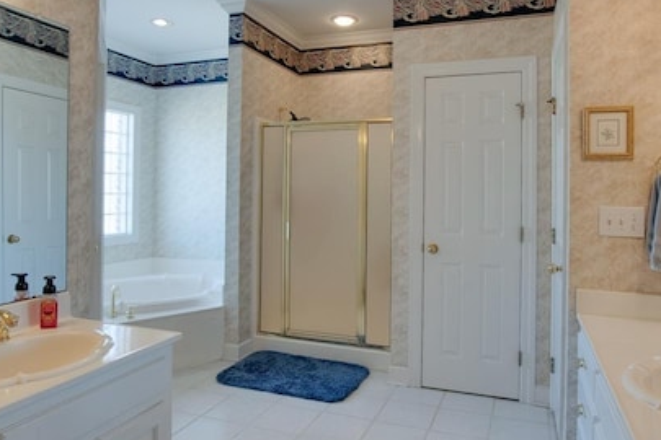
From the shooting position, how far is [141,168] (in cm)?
476

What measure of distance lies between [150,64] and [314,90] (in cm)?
183

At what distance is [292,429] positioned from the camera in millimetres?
2600

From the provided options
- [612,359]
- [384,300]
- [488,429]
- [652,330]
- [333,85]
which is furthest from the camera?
[333,85]

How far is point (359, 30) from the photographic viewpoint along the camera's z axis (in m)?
3.94

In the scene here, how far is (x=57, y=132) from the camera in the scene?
1897mm

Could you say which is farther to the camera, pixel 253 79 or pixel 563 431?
pixel 253 79

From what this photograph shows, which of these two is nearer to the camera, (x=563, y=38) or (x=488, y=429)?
(x=563, y=38)

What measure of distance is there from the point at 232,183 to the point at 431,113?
5.15ft

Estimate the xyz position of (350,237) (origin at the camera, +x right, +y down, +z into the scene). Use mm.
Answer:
(152, 122, 3496)

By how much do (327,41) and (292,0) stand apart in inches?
29.2

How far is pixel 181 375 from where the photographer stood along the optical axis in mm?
3348

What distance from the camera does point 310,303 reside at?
3.63 meters

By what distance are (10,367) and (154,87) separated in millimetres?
3887

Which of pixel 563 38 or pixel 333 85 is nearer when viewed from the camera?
pixel 563 38

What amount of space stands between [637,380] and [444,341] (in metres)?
1.89

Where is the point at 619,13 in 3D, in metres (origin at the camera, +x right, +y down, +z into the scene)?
(1.18, -0.85, 1.84)

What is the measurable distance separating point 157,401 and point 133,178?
355 cm

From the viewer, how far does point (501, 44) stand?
9.40ft

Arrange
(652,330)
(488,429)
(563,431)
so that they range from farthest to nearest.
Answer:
(488,429) > (563,431) > (652,330)

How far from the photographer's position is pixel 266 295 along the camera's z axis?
3.74 metres

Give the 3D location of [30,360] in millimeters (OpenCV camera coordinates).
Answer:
(-964, 451, 1559)

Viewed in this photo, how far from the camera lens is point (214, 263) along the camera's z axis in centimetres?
465
